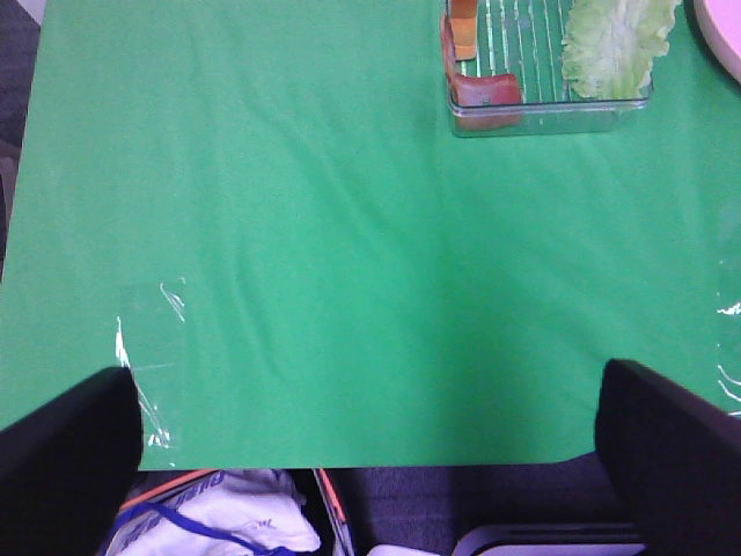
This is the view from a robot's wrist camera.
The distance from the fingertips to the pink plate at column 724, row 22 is 17.1 inches.
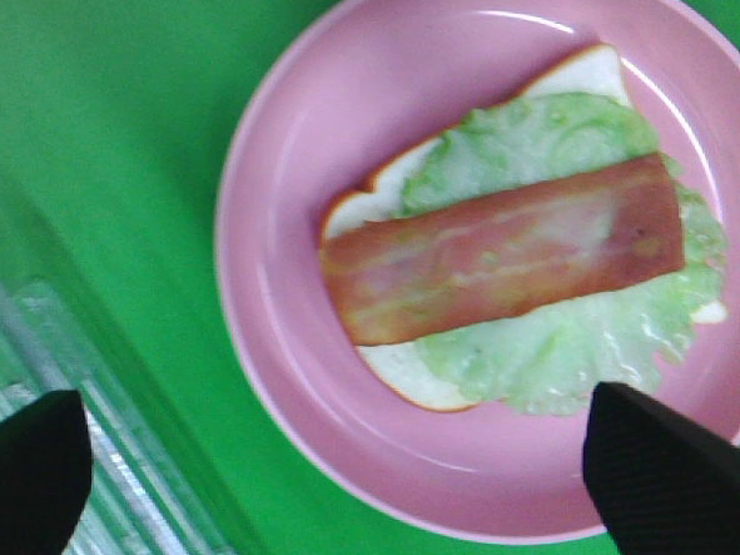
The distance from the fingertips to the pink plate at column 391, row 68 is 6.1 inches.
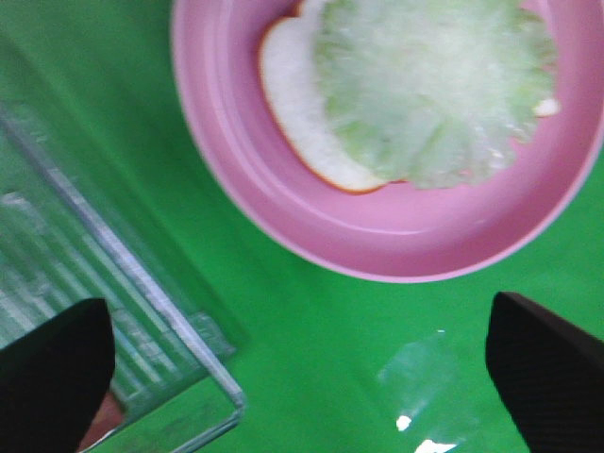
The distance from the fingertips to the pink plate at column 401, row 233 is 5.7 inches.
